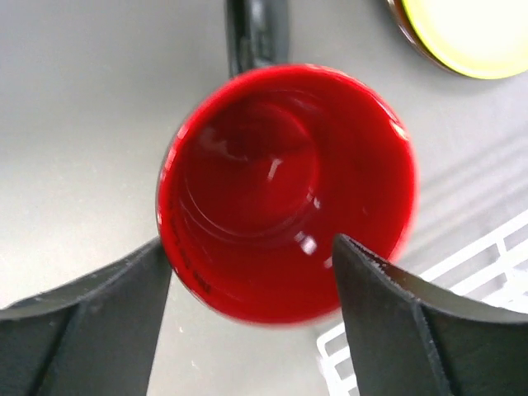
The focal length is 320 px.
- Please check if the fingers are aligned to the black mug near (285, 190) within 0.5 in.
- Nope
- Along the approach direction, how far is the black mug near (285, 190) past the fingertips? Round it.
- 6 cm
